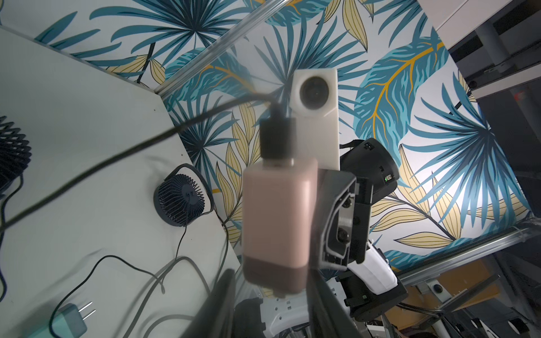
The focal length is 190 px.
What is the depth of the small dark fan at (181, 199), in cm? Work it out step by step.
True span ~ 13.5 cm
Endpoints: (169, 175), (193, 220)
Apparent span = sqrt((193 - 169)**2 + (220 - 175)**2) = 51 px
Depth = focal length * true span / apparent span = 190 * 13.5 / 51 = 50.3 cm
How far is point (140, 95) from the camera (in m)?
0.66
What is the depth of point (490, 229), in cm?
60.4
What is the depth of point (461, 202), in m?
0.61
